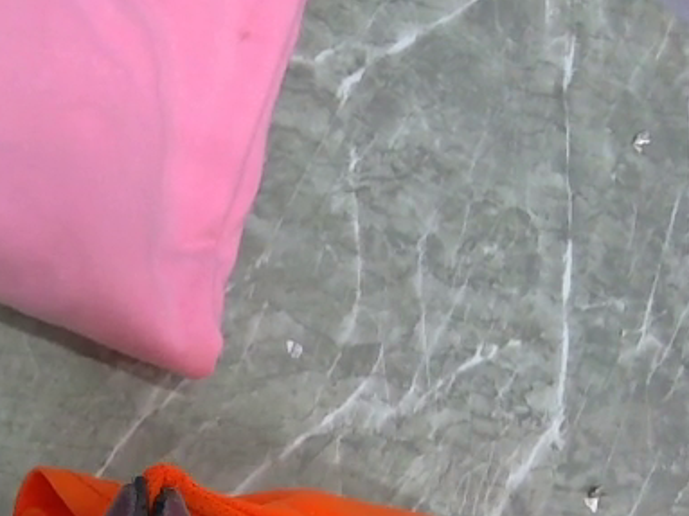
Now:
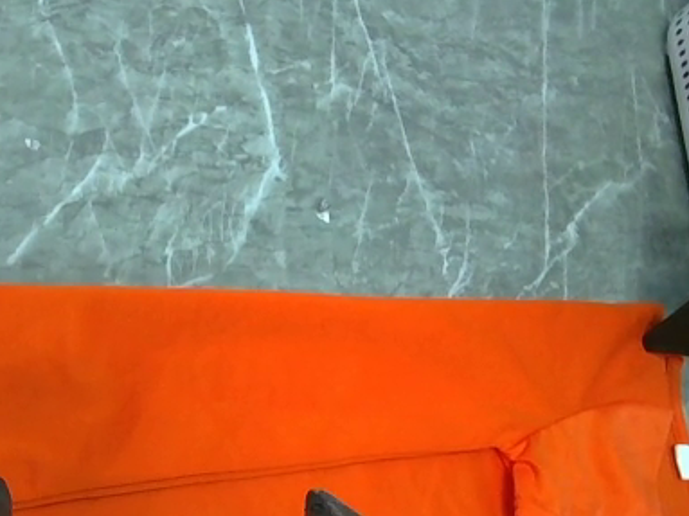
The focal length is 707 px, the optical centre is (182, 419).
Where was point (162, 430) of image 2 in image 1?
out of view
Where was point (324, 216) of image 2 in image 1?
[592, 503]
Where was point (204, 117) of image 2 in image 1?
[493, 351]
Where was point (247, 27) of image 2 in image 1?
[568, 245]
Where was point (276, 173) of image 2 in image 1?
[553, 438]
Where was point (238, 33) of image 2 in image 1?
[557, 250]
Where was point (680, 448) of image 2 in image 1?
out of view
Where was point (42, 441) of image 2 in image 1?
out of view
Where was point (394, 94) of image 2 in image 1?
out of view
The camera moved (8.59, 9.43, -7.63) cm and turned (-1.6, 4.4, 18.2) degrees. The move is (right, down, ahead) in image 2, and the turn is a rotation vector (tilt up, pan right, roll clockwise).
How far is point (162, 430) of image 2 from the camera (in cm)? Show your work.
Match in image 1: out of view, so can't triangulate
Depth by eye ≈ 34.5 cm
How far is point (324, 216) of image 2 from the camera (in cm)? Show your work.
Match in image 1: (592, 503)
Lens distortion: small
Corrected for the turn = (592, 503) rotated by (1.6, -4.4, -18.2) degrees = (525, 362)
Shift in x = 525 − 324 = 201 px
Pixels from centre = 525 − 182 = 343 px
Depth = (focal length × move right − pixels from centre × move ahead) / shift = (707 × 8.59 − 343 × (-7.63)) / 201 = (6073.13 − (-2617.09)) / 201 = 8690.22 / 201 = 43.2 cm
